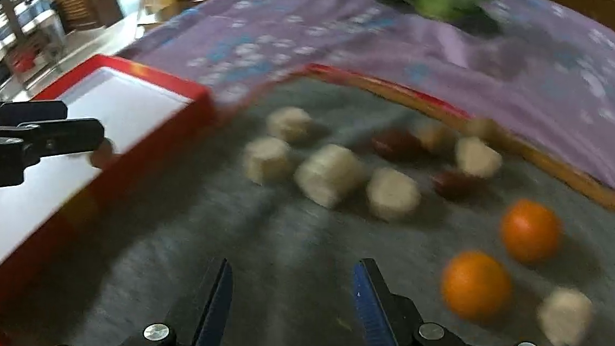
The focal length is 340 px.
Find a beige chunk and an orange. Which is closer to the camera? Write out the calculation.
Beige chunk: at (334, 171), depth ≈ 18.6 cm
Orange: at (475, 284), depth ≈ 12.9 cm
Depths: 12.9 < 18.6
Answer: orange
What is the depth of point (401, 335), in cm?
7.1
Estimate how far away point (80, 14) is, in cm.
308.9
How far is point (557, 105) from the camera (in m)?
0.23
